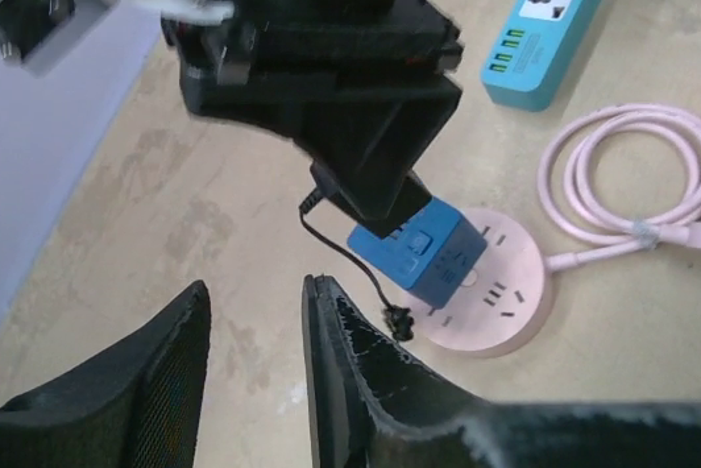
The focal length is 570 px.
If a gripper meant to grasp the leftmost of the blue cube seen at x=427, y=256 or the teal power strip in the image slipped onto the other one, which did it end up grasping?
the teal power strip

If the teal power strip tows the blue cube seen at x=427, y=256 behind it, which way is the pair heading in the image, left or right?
right

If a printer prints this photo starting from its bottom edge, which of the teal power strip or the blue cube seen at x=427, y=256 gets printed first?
the blue cube

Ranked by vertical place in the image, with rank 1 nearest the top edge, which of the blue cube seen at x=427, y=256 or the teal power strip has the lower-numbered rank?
the teal power strip

